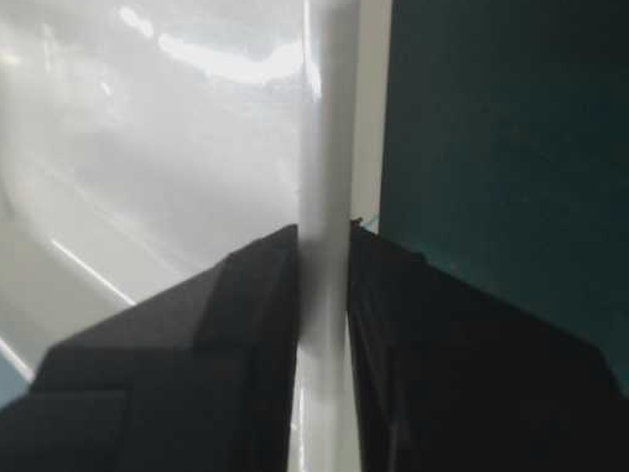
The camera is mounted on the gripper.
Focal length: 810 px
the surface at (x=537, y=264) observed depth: 0.154 m
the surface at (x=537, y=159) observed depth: 0.147 m
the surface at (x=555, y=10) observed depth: 0.134 m
